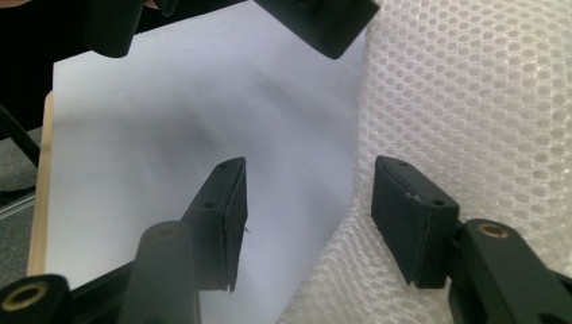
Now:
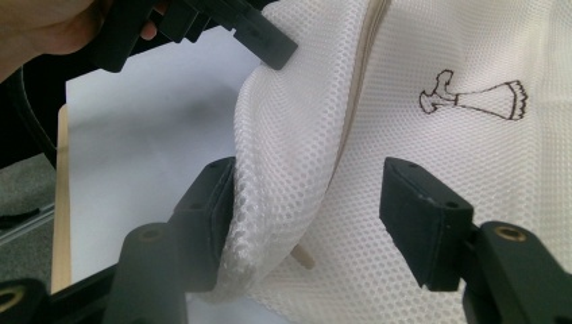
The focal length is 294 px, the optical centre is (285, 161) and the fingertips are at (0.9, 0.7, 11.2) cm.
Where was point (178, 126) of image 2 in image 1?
[190, 121]
